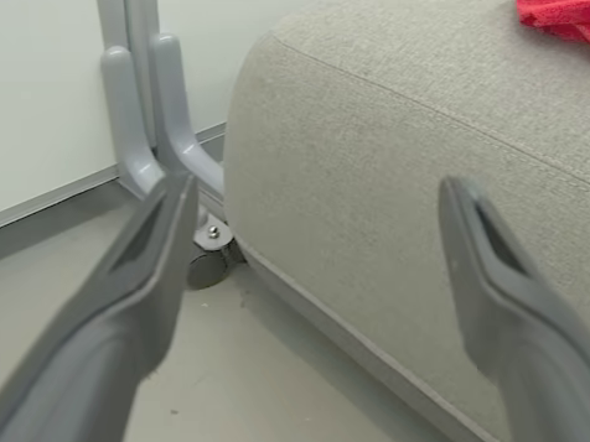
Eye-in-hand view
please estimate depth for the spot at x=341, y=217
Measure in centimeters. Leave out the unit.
49
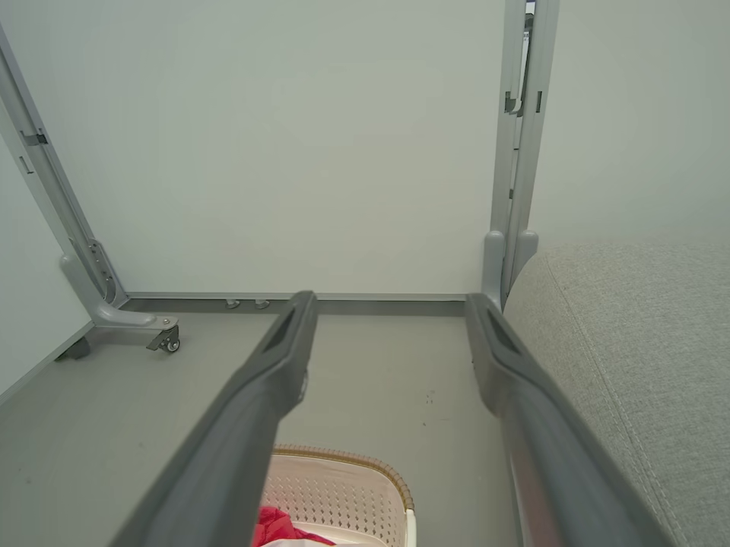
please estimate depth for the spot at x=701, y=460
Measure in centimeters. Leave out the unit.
22
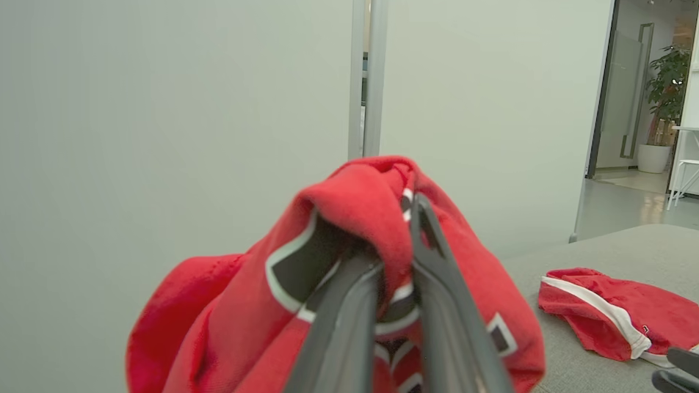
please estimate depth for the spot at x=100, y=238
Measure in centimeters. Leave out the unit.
64
